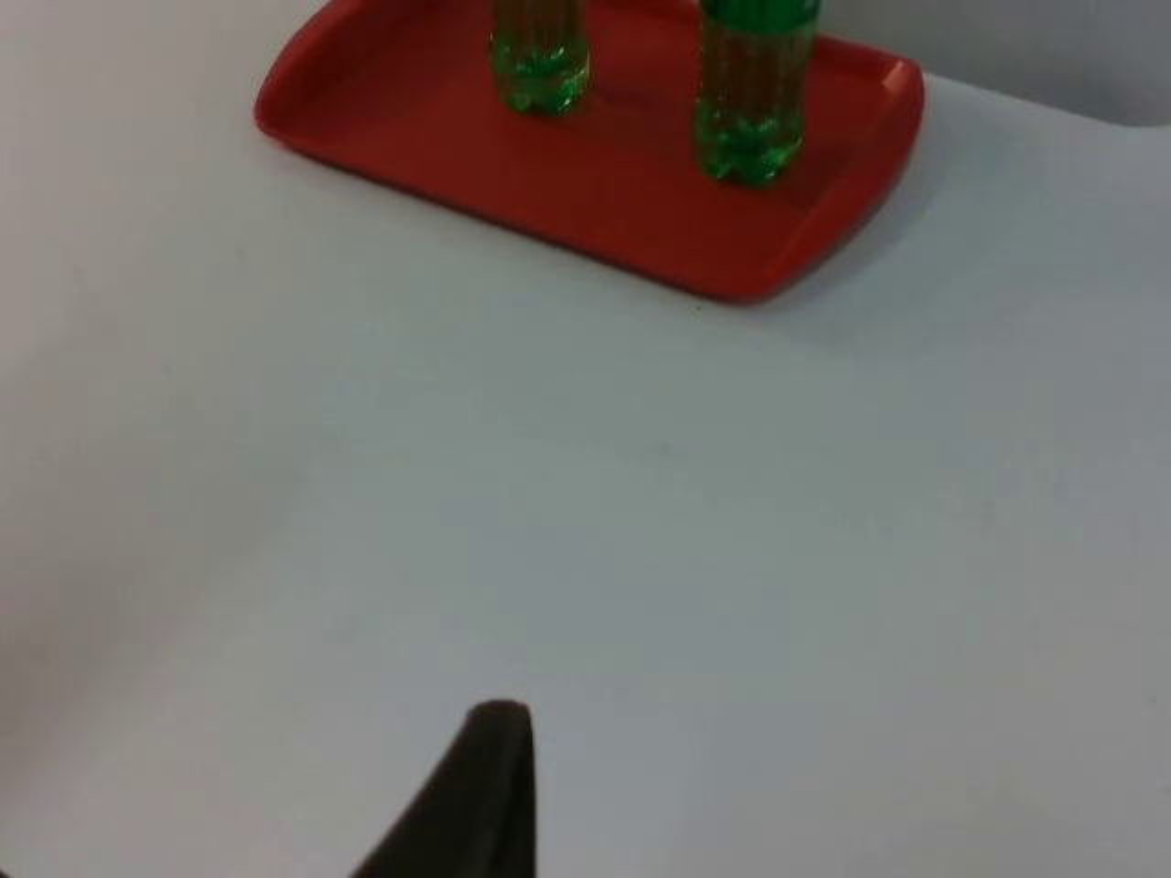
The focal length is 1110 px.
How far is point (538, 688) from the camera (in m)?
0.440
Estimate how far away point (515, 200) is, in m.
0.639
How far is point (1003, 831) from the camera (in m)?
0.400
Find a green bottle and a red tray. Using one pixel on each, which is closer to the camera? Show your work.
Green bottle: at (754, 41), depth ~ 58.1 cm
Red tray: at (379, 90), depth ~ 71.5 cm
Depths: 58.1 < 71.5
Closer to the camera: green bottle
